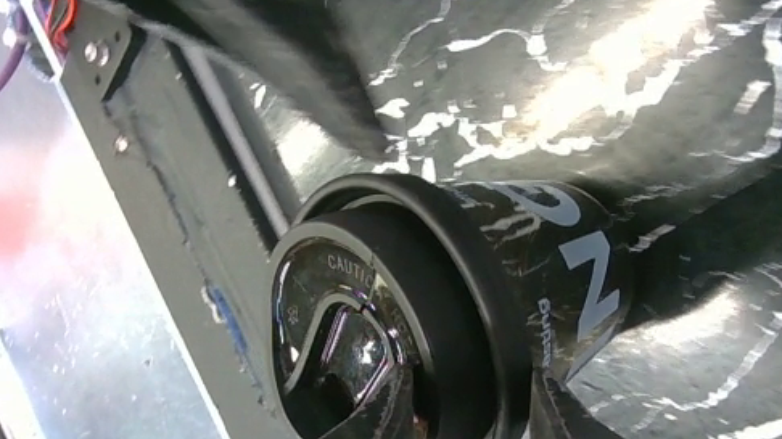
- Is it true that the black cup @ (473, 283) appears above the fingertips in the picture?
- Yes.
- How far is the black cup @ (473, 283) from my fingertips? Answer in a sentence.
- I'd put it at 2.6 centimetres.
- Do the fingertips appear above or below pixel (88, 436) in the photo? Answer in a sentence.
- The fingertips appear above pixel (88, 436) in the photo.
